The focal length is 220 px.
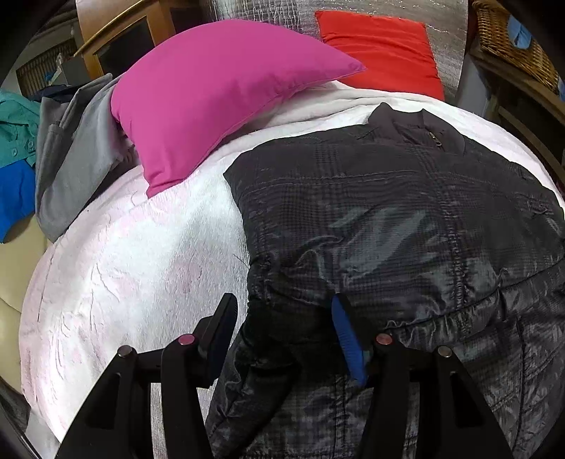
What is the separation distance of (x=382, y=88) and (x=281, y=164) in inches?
19.32

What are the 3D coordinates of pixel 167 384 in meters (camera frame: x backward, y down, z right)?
(-0.049, 0.044, -0.035)

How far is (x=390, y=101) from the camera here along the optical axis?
34.0 centimetres

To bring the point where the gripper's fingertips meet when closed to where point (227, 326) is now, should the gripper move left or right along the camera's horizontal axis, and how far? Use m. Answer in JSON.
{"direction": "left", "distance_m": 0.026}

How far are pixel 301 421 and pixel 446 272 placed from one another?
0.389 ft

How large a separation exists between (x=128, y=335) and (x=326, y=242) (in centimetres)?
18.2

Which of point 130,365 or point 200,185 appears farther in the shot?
point 200,185

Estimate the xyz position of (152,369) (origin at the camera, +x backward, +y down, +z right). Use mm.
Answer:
(-61, 48, -49)

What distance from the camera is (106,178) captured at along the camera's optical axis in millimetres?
283

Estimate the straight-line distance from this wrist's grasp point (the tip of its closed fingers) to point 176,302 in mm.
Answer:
92

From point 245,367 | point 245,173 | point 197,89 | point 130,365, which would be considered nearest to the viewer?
point 130,365

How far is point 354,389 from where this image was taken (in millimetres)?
98

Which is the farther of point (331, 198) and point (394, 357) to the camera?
point (331, 198)

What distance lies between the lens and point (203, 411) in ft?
0.355

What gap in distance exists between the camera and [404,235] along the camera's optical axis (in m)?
0.114

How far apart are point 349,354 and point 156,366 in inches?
3.02

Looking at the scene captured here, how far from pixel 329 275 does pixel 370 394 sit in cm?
7.6

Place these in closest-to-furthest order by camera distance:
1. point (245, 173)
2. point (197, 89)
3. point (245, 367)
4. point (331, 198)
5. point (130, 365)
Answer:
1. point (130, 365)
2. point (245, 367)
3. point (331, 198)
4. point (245, 173)
5. point (197, 89)

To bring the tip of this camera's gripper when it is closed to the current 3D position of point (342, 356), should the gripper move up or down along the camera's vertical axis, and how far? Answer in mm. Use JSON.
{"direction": "down", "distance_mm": 29}

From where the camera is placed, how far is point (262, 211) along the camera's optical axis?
0.457ft

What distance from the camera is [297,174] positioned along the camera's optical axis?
0.526 ft

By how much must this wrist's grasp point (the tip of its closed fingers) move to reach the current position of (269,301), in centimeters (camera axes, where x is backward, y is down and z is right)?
(1.5, -0.3, -0.7)

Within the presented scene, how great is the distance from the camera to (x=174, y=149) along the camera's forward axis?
233 mm

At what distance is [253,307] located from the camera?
0.116m

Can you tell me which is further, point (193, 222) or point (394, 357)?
point (193, 222)

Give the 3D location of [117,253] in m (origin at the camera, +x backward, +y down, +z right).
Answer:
(-0.200, 0.013, -0.193)

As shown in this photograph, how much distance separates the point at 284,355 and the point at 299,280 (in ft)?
0.140
